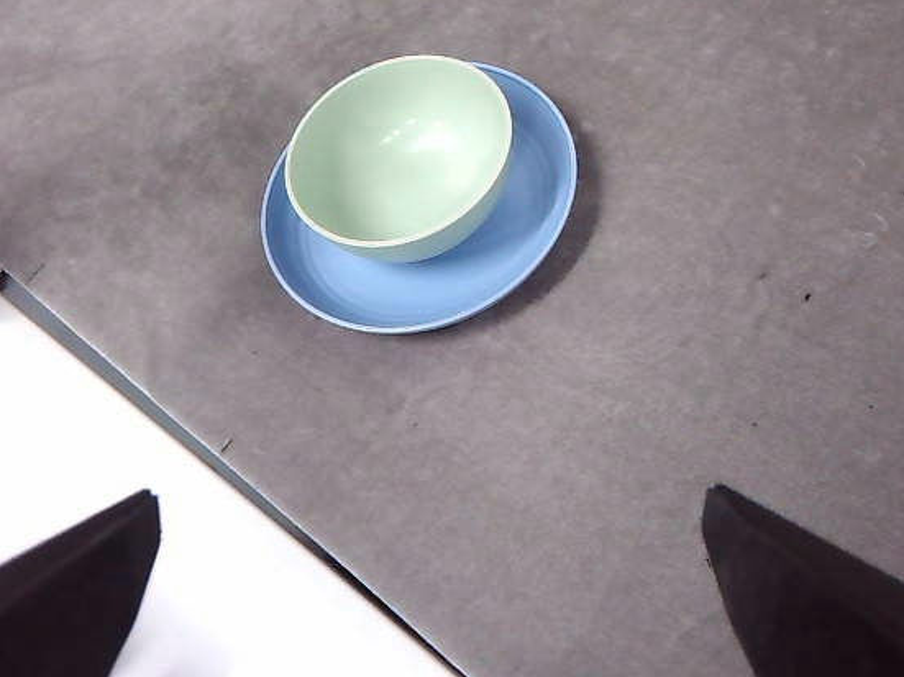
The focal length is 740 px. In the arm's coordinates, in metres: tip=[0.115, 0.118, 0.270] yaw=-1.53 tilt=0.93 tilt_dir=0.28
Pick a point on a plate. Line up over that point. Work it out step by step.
Plate: pixel (532, 207)
Spot straight below the gripper: (594, 668)
Gap right in the image ≈ -0.010 m
Gap up in the image ≈ 0.252 m
Image right, in the arm's axes = (cos(yaw), sin(yaw)) = (cos(-1.53), sin(-1.53)) = (0.041, -0.999)
Image up, in the arm's axes = (-sin(yaw), cos(yaw)) = (0.999, 0.041)
Move = gap right · image right + gap up · image up = -0.010 · (0.041, -0.999) + 0.252 · (0.999, 0.041) = (0.251, 0.020) m
New position = tip + move = (0.115, 0.118) + (0.251, 0.020) = (0.366, 0.138) m
Distance to move = √(0.251² + 0.020²) = 0.252 m
Lined up before moving (within 0.02 m)? 0.252 ≥ 0.02, so no
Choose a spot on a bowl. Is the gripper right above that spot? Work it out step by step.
Bowl: pixel (399, 146)
Spot straight below the gripper: (594, 668)
Gap right in the image ≈ -0.090 m
Gap up in the image ≈ 0.305 m
Image right, in the arm's axes = (cos(yaw), sin(yaw)) = (cos(-1.53), sin(-1.53)) = (0.041, -0.999)
Image up, in the arm's axes = (-sin(yaw), cos(yaw)) = (0.999, 0.041)
Move = gap right · image right + gap up · image up = -0.090 · (0.041, -0.999) + 0.305 · (0.999, 0.041) = (0.301, 0.102) m
New position = tip + move = (0.115, 0.118) + (0.301, 0.102) = (0.416, 0.220) m
Distance to move = √(0.301² + 0.102²) = 0.318 m
Lined up (within 0.02 m)? 0.318 ≥ 0.02, so no
